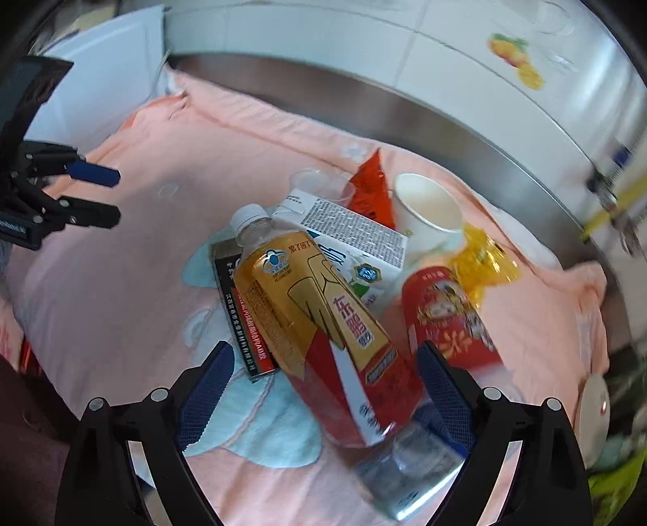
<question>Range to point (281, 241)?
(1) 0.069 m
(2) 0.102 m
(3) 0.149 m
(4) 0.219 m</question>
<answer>(3) 0.149 m</answer>
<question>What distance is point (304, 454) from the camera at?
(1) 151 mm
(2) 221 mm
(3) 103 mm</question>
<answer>(1) 151 mm</answer>
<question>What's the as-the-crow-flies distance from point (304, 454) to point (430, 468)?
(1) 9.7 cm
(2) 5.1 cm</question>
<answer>(1) 9.7 cm</answer>
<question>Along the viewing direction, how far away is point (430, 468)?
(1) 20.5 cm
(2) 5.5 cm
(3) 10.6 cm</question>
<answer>(3) 10.6 cm</answer>
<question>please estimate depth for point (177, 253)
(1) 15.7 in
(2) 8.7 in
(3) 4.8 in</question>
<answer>(2) 8.7 in</answer>
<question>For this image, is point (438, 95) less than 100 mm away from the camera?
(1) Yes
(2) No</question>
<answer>(2) No</answer>
